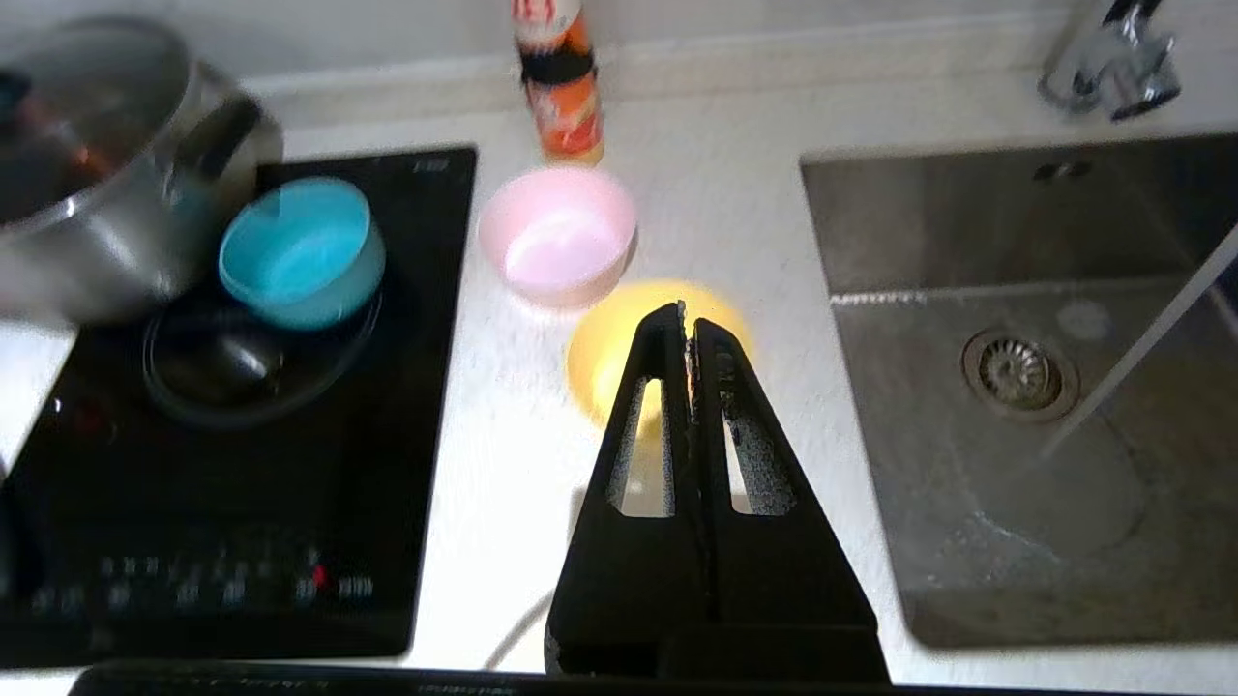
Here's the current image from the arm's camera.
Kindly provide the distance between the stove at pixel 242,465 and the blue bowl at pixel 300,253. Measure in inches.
6.9 inches

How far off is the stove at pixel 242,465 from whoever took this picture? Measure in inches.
It's about 16.8 inches away.

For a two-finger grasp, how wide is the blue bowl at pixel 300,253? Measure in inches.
About 4.6 inches, judging by the image.

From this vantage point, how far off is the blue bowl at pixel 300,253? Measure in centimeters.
Somewhere near 50.5 centimeters.

